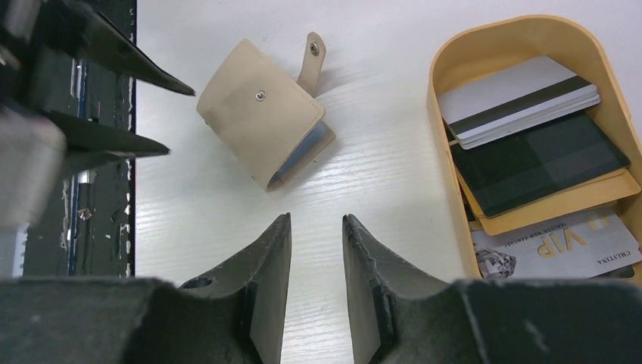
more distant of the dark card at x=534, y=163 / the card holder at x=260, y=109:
The card holder.
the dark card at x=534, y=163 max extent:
8.5 cm.
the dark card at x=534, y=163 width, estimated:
4.3 cm.
